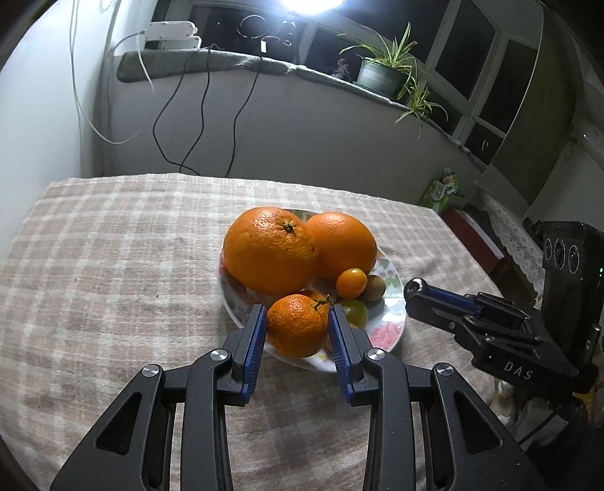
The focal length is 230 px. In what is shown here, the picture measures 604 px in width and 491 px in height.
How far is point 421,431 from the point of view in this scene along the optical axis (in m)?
0.131

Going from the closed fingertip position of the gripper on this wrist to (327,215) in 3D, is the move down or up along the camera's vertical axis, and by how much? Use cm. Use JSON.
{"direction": "up", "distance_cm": 6.7}

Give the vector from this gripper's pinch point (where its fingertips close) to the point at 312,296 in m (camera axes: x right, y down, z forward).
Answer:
(0.011, -0.002, 0.039)

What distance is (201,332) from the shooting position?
160 millimetres

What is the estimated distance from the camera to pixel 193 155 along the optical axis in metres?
0.505

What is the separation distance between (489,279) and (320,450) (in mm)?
463

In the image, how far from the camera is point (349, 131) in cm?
59.7

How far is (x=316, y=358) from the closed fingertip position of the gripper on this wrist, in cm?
4.4

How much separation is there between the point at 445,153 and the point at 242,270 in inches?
38.29

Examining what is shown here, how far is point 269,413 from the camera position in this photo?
0.428 feet

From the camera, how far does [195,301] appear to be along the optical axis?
0.178 m

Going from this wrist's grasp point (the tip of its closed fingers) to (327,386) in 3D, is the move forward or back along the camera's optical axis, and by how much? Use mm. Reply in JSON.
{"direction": "forward", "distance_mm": 25}

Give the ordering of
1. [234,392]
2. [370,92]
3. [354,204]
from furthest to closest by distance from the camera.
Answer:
1. [370,92]
2. [354,204]
3. [234,392]

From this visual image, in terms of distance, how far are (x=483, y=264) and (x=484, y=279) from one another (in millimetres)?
496

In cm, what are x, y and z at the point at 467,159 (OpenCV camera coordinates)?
(78.4, -42.6, 79.8)

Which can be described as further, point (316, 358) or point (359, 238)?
point (359, 238)

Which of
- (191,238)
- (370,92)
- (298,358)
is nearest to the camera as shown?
(298,358)

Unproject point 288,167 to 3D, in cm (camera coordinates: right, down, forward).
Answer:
(-2.7, -24.1, 63.5)

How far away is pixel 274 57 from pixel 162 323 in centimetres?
136.3

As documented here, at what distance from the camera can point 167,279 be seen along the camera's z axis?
18.3 centimetres

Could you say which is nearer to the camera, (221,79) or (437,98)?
(221,79)

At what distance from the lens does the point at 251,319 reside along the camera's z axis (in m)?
0.102

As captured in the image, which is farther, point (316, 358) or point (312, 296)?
point (312, 296)

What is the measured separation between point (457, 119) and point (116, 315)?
7.803 ft

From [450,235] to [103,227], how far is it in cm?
61.2

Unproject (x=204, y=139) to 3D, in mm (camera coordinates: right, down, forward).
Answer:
(-226, -273, 488)

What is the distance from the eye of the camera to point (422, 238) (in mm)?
380
